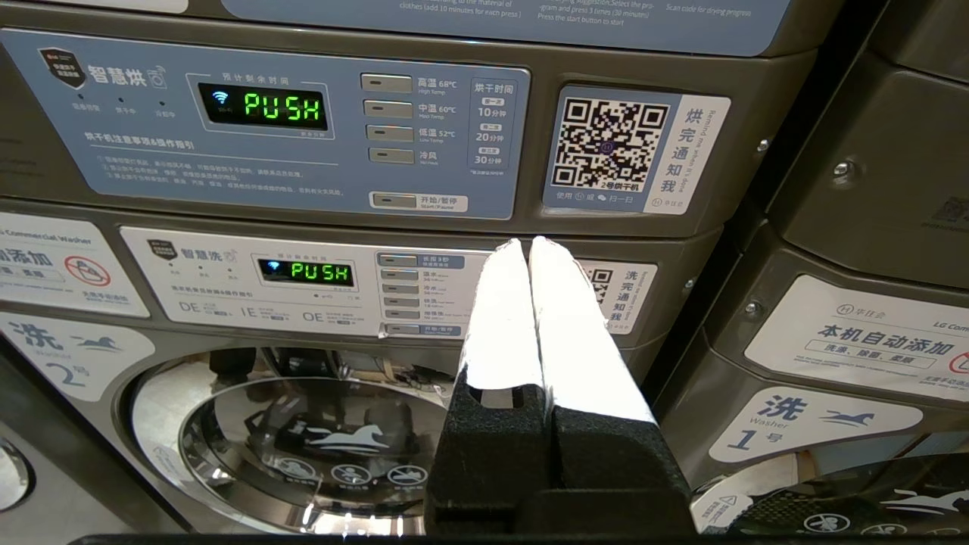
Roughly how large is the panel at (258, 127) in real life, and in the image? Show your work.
Physical size: about 28.3 cm
Endpoints: (45, 111), (519, 148)
Apparent size = sqrt((519 - 45)^2 + (148 - 111)^2) = 475 px
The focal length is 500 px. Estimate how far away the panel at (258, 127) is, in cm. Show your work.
Depth = focal length * physical size / apparent size = 500 * 28.3 / 475 = 29.8 cm
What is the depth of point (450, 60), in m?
0.264
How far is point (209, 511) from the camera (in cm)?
75.1
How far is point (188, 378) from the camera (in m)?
0.509
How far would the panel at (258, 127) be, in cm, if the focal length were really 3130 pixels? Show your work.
Depth = focal length * physical size / apparent size = 3130 * 28.3 / 475 = 186.5 cm
